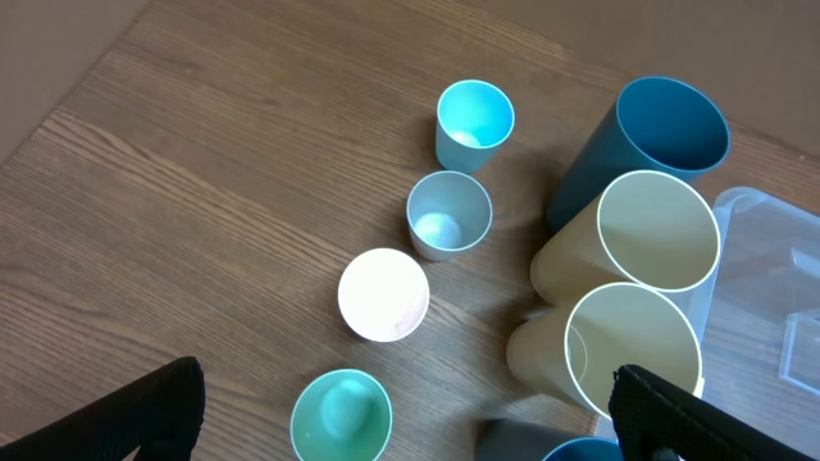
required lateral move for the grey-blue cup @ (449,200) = right
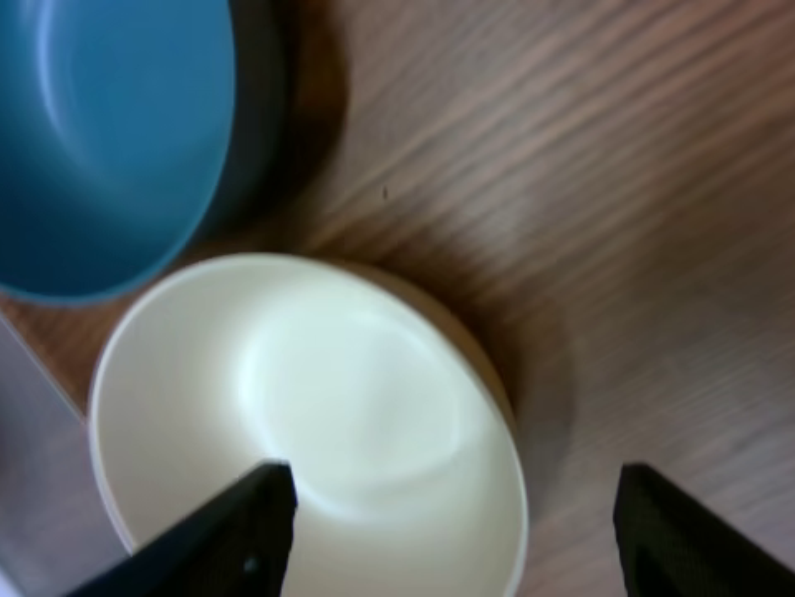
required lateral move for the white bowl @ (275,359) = left
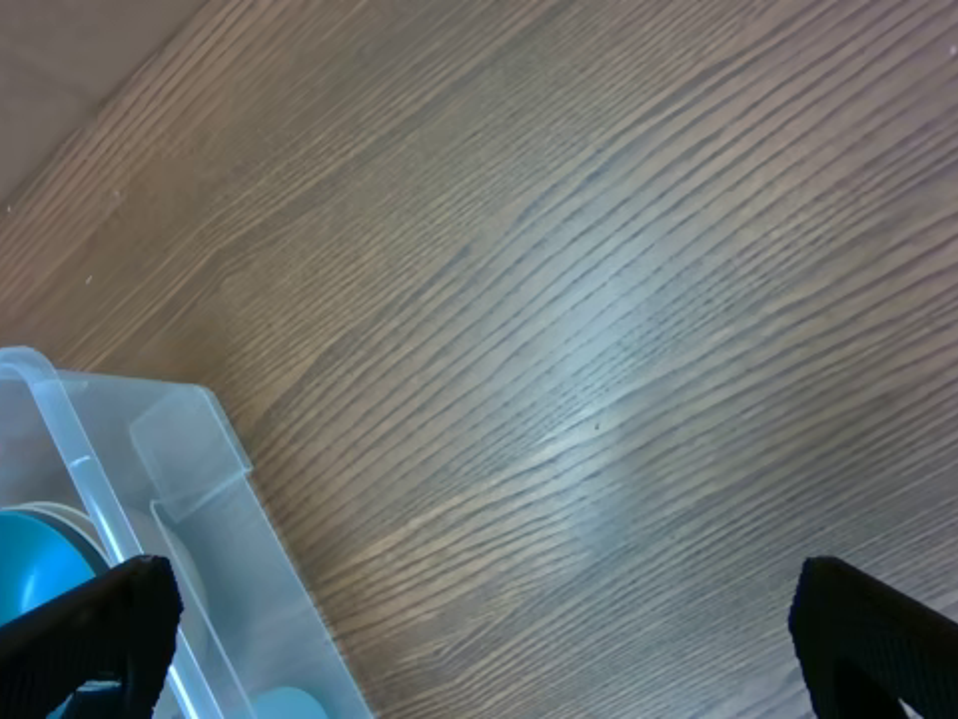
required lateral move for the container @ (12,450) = left
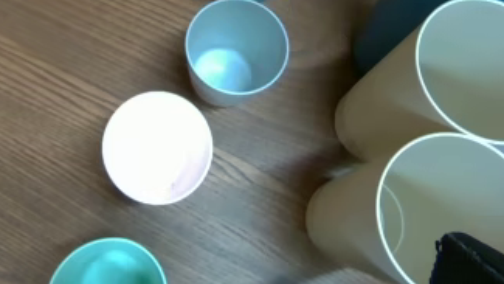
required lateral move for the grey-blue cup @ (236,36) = right
